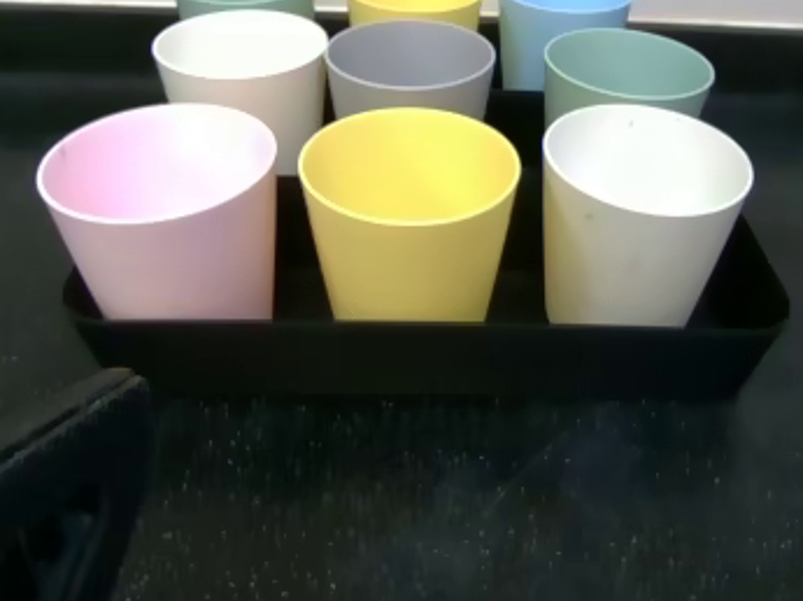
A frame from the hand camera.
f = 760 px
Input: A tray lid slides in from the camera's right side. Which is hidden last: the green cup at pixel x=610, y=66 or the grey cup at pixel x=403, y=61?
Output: the grey cup
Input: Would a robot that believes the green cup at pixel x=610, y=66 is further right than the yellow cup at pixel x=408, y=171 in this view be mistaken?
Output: no
